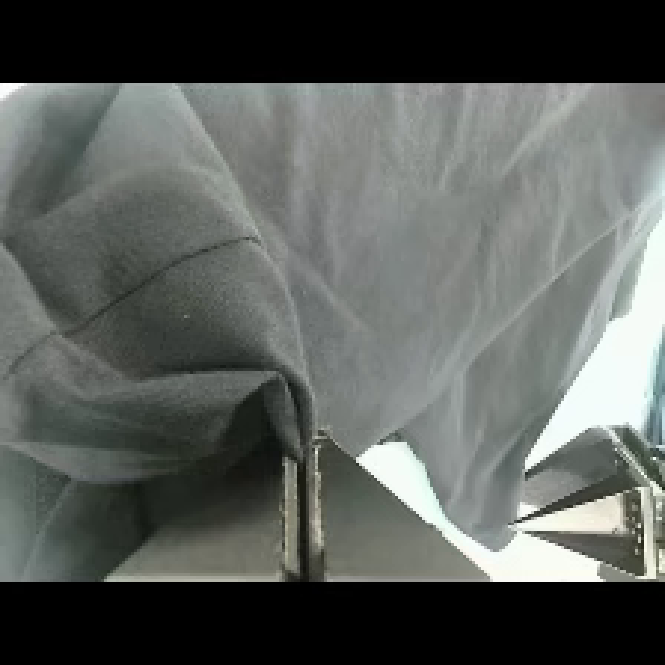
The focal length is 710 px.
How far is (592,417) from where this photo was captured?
1.903ft
